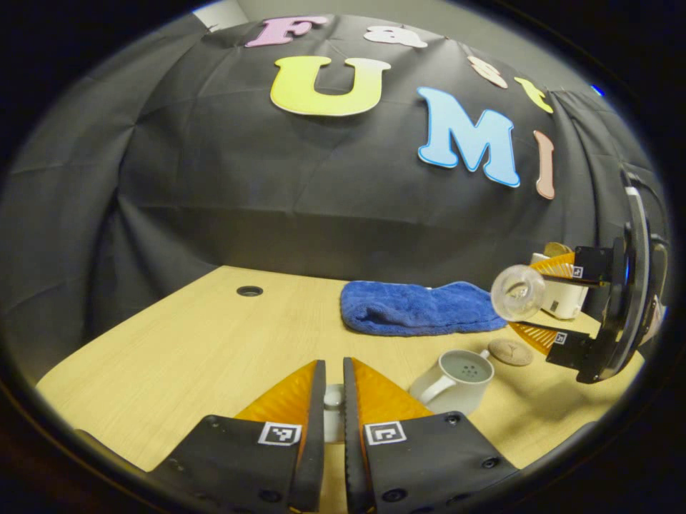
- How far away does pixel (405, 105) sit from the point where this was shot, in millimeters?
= 506
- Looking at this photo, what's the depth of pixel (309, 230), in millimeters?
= 580
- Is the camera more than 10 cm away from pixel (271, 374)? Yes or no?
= Yes
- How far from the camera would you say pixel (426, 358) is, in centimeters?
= 30.0
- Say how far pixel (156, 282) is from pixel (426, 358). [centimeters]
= 72.7
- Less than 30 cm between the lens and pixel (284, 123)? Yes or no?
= No
